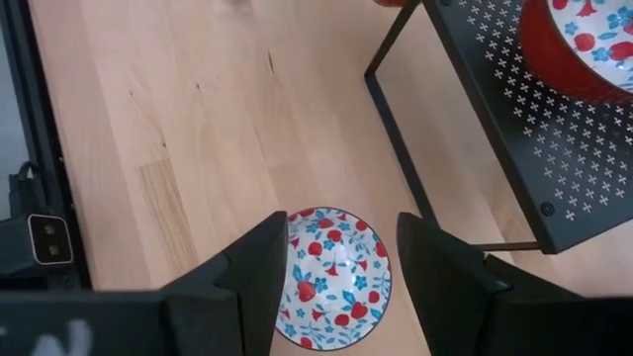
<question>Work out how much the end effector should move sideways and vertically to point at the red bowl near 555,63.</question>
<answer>Right: 141 millimetres, then up: 53 millimetres</answer>
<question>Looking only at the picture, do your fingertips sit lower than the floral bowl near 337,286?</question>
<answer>No</answer>
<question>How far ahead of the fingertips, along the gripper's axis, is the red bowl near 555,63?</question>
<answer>117 millimetres</answer>
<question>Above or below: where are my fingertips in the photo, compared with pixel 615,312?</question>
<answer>Above</answer>
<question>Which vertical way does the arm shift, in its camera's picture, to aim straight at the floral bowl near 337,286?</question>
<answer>Down</answer>
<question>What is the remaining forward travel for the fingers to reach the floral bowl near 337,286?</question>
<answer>167 millimetres</answer>
